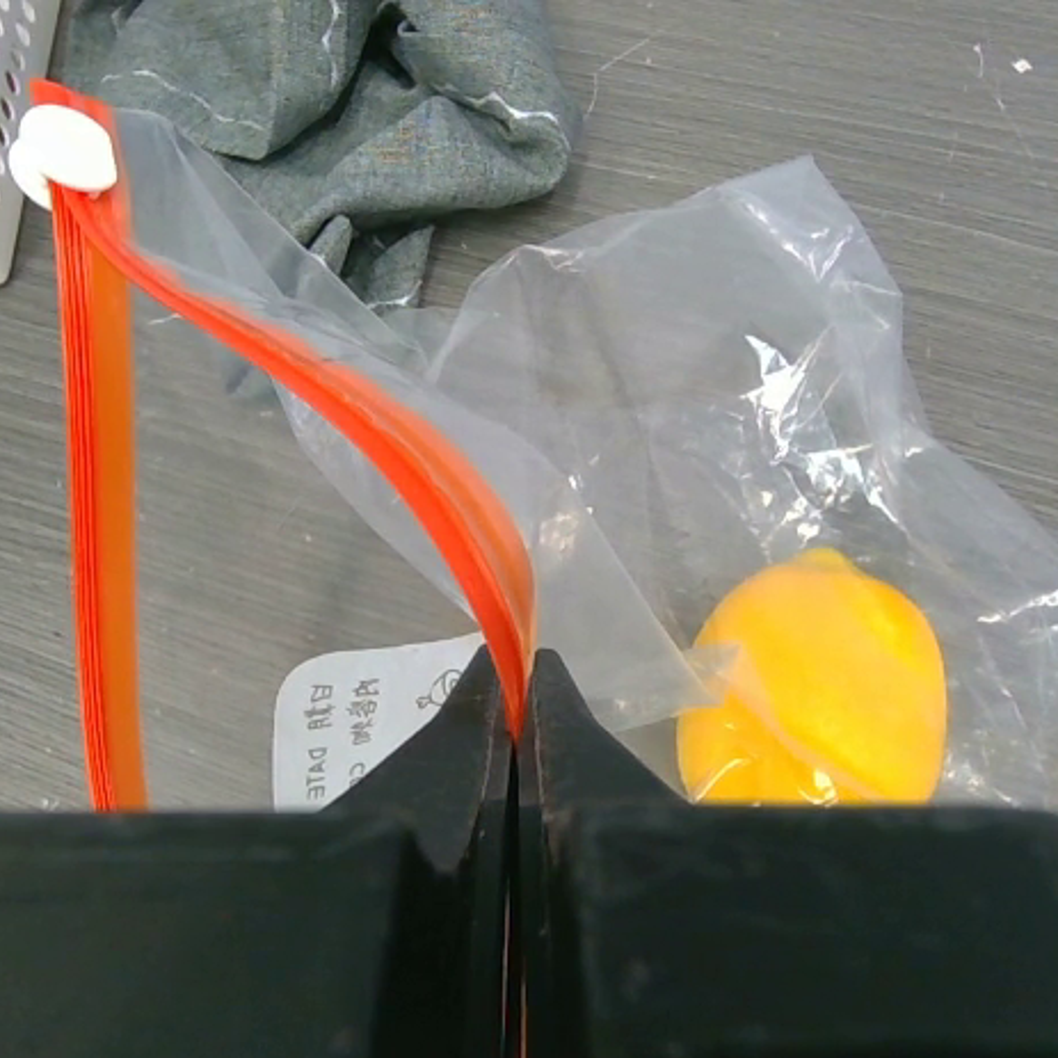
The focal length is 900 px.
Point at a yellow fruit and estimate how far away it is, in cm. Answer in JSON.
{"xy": [832, 714], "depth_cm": 23.1}
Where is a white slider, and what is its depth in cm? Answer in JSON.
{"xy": [62, 147], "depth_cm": 14.4}
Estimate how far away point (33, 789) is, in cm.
27.5
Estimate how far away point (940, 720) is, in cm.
23.6
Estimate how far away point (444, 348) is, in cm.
32.8
